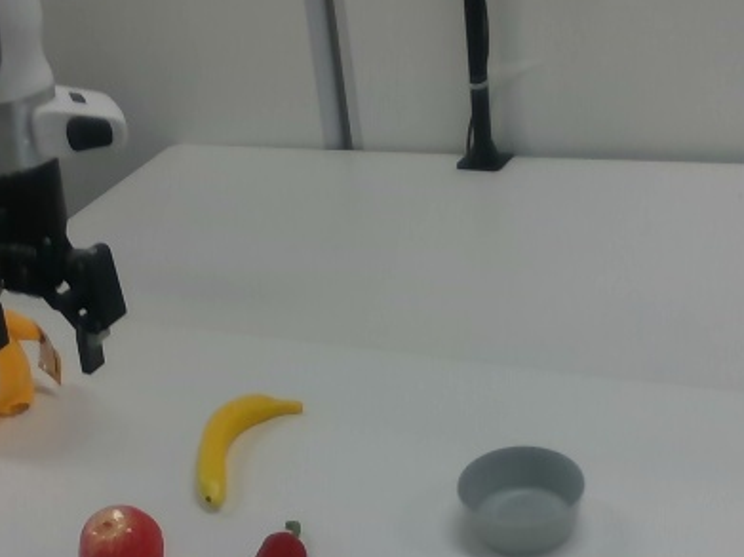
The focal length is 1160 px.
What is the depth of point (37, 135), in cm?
79.2
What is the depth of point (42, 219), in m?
0.829
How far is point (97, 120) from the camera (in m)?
0.810
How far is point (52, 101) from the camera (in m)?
0.799
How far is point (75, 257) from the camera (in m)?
0.845
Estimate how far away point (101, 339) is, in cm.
88.7
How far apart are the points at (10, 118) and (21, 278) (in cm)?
13.5
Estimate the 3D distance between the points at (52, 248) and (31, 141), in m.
0.083
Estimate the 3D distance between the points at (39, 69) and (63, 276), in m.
0.157
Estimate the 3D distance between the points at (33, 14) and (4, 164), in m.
0.101
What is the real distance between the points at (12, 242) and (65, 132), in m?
0.088
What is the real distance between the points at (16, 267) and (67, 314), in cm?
5.2
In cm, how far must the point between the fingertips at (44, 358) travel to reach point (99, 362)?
5.7
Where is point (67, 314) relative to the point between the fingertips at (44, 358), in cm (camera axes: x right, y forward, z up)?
3.0, -5.2, 3.1
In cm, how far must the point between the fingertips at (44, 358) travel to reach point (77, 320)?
7.1
